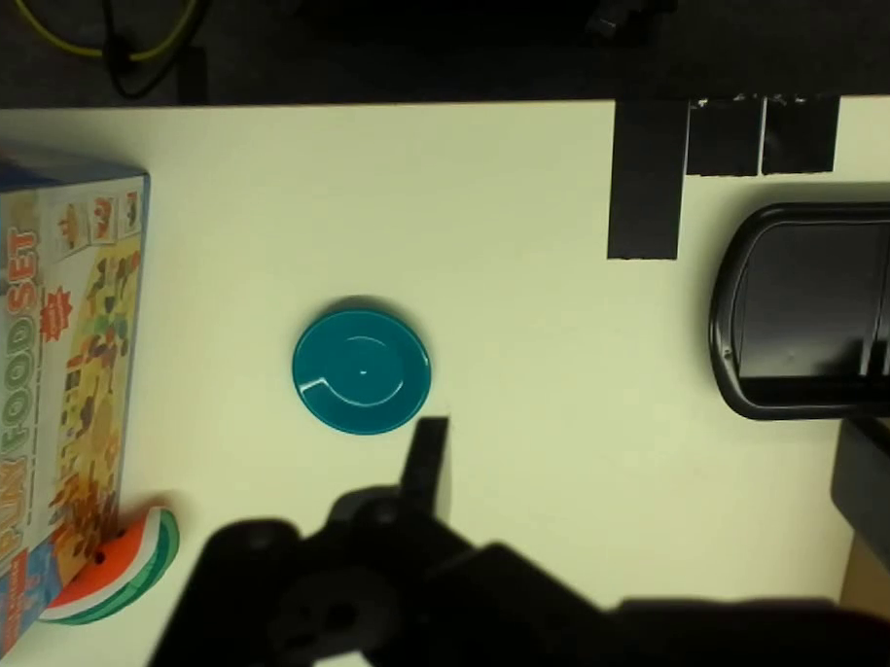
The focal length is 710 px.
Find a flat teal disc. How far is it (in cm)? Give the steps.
Pixel: (362, 372)
Opposite edges: (316, 416), (408, 324)
Apparent size = sqrt((408 - 316)**2 + (416 - 324)**2) = 130 px
Actual size ~ 9.8 cm
Distance = focal length * actual size / apparent size = 710 * 9.8 / 130 = 53.5 cm
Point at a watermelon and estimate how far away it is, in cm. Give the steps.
Pixel: (127, 579)
Opposite edges: (99, 558), (137, 600)
Apparent size = sqrt((137 - 99)**2 + (600 - 558)**2) = 57 px
Actual size ~ 4.1 cm
Distance = focal length * actual size / apparent size = 710 * 4.1 / 57 = 51.1 cm
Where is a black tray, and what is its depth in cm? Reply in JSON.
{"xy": [810, 301], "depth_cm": 51.2}
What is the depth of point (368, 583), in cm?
11.2
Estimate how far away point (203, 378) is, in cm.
52.5
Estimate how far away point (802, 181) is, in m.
0.488
